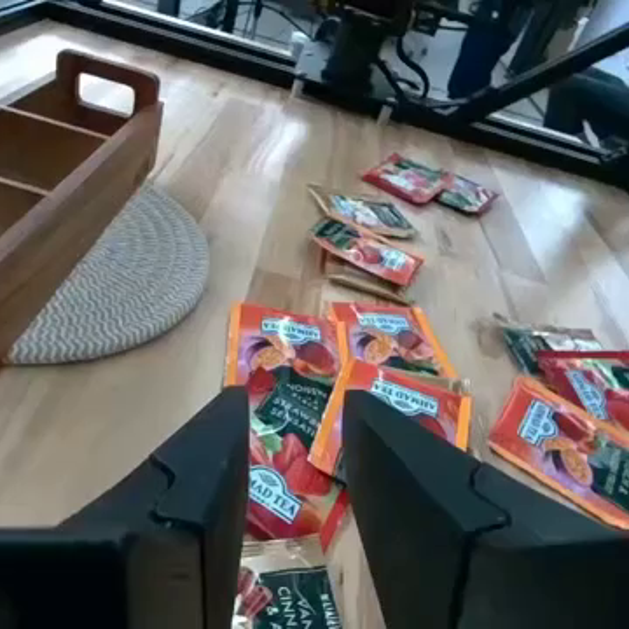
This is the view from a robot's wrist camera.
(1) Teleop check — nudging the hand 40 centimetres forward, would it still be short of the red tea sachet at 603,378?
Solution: No.
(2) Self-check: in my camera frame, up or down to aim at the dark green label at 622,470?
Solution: Nudge it down.
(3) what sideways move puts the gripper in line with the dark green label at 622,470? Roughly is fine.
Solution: 17 centimetres right, more or less.
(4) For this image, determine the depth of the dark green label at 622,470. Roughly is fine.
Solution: About 27 centimetres from the camera.
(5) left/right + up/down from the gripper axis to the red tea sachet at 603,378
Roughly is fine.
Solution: You'd move 19 centimetres right and 9 centimetres down.
